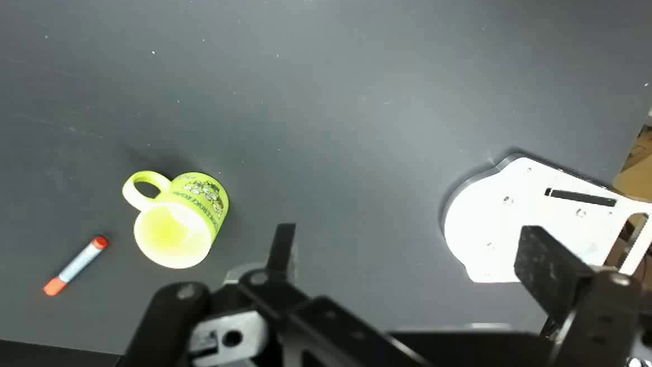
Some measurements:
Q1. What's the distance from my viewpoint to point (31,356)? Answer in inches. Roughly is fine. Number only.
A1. 38

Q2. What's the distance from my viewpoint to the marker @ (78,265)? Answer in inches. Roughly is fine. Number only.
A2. 23

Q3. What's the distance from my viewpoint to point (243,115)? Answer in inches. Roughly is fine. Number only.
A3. 20

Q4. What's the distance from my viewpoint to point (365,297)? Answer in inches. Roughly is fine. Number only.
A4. 24

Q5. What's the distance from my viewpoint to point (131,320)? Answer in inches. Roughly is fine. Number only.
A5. 25

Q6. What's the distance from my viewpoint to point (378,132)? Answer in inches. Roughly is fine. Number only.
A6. 20

